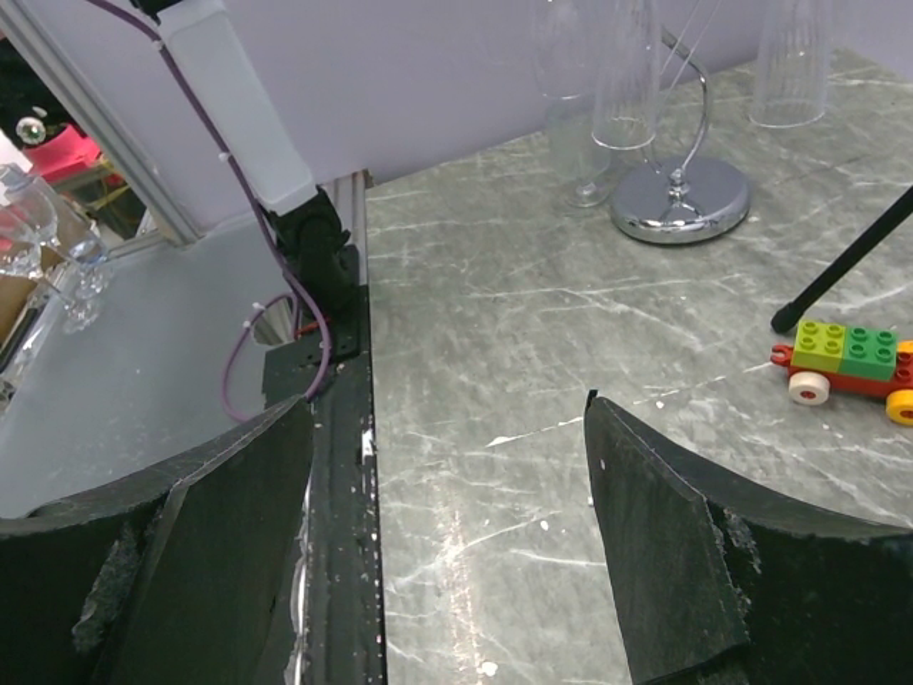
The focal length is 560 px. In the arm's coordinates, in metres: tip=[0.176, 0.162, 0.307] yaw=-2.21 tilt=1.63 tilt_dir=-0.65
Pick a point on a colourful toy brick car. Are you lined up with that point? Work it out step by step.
Colourful toy brick car: pixel (832, 356)
Spot straight below the gripper: (575, 677)
Gap right in the picture ≈ 0.217 m
Gap up in the picture ≈ 0.186 m
Picture right, in the arm's axes = (cos(yaw), sin(yaw)) = (cos(-2.21), sin(-2.21)) = (-0.597, -0.803)
Picture up, in the arm's axes = (-sin(yaw), cos(yaw)) = (0.803, -0.597)
Move = gap right × picture right + gap up × picture up = 0.217 × (-0.597, -0.803) + 0.186 × (0.803, -0.597) = (0.020, -0.285) m
New position = tip + move = (0.176, 0.162) + (0.020, -0.285) = (0.196, -0.123) m
Length of the move = √(0.020² + (-0.285)²) = 0.286 m
Lined up (within 0.02 m)? 0.286 ≥ 0.02, so no
